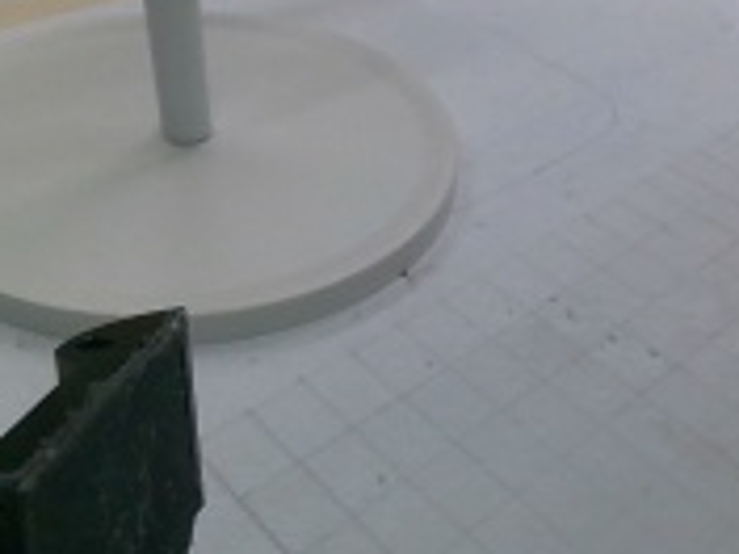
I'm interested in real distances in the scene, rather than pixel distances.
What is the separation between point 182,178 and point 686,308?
0.19 metres

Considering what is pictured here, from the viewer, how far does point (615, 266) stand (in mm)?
327

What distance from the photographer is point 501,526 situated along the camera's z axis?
241mm

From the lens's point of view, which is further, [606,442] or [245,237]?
[245,237]

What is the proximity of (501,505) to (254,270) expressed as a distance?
0.11 meters

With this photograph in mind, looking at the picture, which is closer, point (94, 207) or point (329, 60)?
point (94, 207)

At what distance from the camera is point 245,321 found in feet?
0.95

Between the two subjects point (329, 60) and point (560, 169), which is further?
point (329, 60)

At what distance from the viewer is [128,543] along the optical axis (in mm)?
84

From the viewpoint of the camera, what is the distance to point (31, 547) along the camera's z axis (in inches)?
2.66

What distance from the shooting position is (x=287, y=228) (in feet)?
1.05

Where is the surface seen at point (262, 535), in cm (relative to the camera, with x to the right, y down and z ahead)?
(-2.7, 6.7, 23.8)

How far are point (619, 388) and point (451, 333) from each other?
0.186 feet

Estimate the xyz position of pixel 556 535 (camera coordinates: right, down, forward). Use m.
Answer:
(0.051, 0.070, 0.240)

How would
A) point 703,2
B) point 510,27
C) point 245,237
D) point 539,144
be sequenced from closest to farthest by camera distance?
point 245,237, point 539,144, point 510,27, point 703,2

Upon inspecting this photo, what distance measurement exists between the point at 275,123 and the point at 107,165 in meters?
0.07

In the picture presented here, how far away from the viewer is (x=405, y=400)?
275mm

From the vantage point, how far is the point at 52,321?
287mm

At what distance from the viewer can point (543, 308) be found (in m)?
0.31

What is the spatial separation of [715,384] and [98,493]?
0.25 m

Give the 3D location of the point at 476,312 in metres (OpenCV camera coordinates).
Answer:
(0.037, 0.012, 0.305)

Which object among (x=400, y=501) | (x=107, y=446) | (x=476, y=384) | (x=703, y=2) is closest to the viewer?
(x=107, y=446)

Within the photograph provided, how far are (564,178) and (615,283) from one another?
0.06 metres
